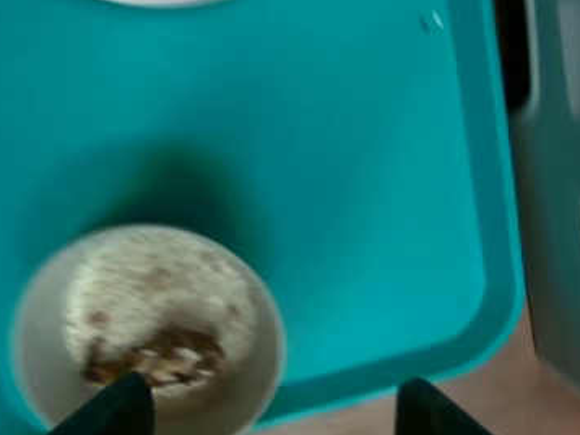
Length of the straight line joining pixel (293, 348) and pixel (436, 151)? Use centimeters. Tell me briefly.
Around 13.2cm.
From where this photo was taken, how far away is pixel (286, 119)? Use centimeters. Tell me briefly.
The depth is 26.2cm.
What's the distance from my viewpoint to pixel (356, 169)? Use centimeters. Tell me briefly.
Looks like 27.3cm.
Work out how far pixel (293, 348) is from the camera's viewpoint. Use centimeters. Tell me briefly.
I'd estimate 29.5cm.
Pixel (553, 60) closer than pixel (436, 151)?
yep
